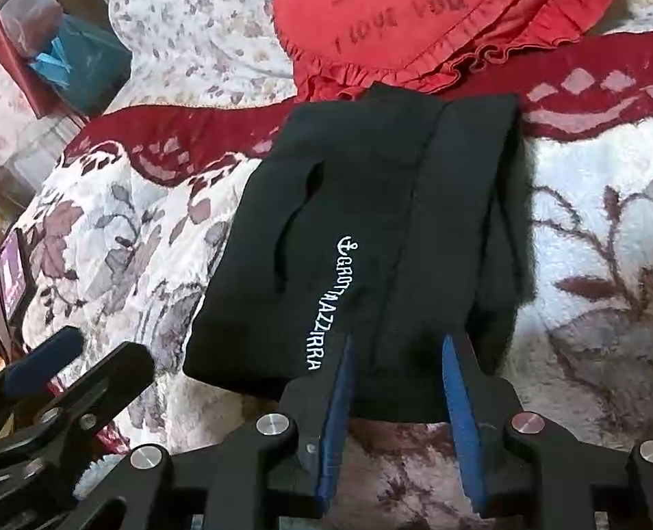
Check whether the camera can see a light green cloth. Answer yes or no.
No.

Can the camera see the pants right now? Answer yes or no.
Yes.

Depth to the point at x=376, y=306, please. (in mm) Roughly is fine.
Approximately 183 mm.

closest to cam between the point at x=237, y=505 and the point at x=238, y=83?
The point at x=237, y=505.

